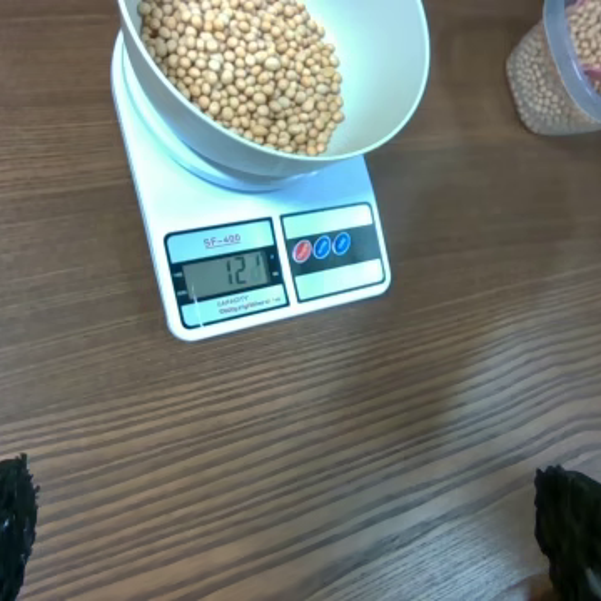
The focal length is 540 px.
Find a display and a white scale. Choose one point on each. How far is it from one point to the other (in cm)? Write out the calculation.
Display: pixel (232, 274), depth: about 31.7 cm
White scale: pixel (269, 247), depth: about 32.8 cm
Gap in the image plane: about 2.7 cm
Depth gap = 32.8 - 31.7 = 1.1 cm
Distance = sqrt(gap in the image plane^2 + depth gap^2) = sqrt(2.7^2 + 1.1^2) = 2.9 cm
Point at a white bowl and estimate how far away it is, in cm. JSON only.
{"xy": [376, 27], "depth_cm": 32.0}
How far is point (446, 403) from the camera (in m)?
0.383
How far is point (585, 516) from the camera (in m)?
0.085
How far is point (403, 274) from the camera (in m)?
0.387
